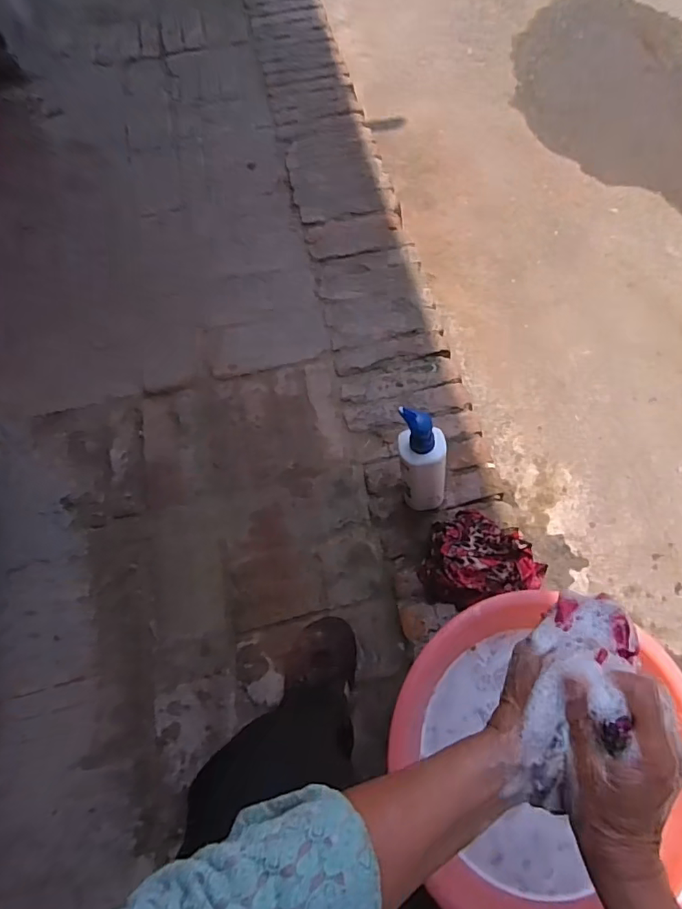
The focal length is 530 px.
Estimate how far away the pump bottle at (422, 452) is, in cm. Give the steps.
Endpoints: (422, 411), (422, 511)
True size ≈ 15.2 cm
Size in pixels = 511 - 411 = 100 px
Depth = focal length * true size / size in pixels = 530 * 15.2 / 100 = 80.6 cm
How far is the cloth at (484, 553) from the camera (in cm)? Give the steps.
Endpoints: (421, 566), (547, 566)
True size ≈ 19.6 cm
Size in pixels = 547 - 421 = 126 px
Depth = focal length * true size / size in pixels = 530 * 19.6 / 126 = 82.4 cm
